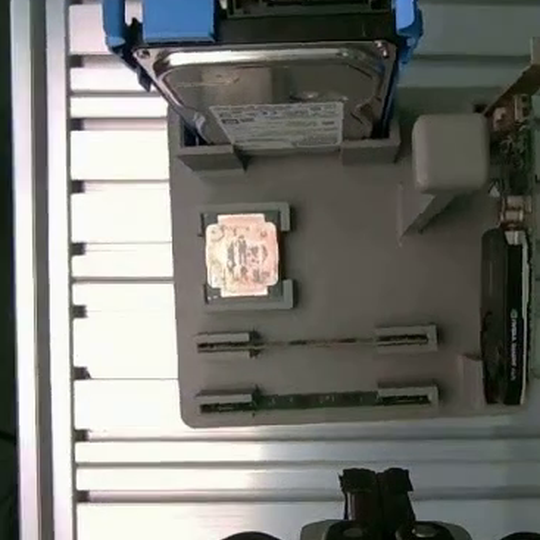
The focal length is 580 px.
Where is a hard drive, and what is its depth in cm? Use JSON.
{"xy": [262, 72], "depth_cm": 22.9}
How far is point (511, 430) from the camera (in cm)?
37.2
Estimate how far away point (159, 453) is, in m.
0.370
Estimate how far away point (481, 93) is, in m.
0.364
